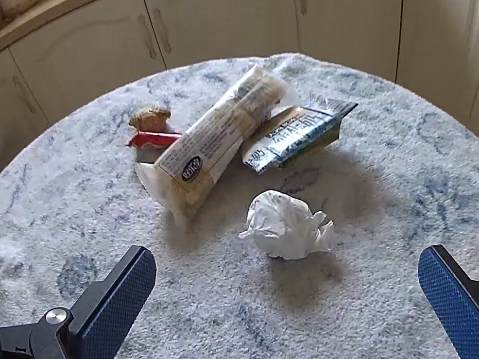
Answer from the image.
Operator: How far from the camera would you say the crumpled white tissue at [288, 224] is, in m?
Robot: Maybe 0.16 meters.
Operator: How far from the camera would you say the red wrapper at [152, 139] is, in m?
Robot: Maybe 0.24 meters.
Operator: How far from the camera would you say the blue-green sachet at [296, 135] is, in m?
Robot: Maybe 0.20 meters.
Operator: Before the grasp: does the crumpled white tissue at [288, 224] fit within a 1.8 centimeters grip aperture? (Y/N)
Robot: N.
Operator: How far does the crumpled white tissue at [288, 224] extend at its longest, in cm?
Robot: Approximately 5 centimeters.
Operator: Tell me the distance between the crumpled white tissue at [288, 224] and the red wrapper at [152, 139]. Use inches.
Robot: My estimate is 6 inches.
